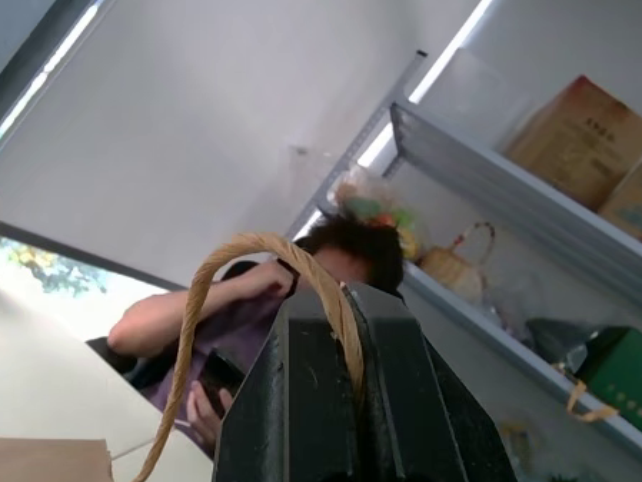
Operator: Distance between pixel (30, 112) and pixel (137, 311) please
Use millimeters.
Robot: 401 mm
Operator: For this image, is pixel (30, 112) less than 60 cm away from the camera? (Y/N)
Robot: N
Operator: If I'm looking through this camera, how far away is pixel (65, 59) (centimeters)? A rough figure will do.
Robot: 94 cm
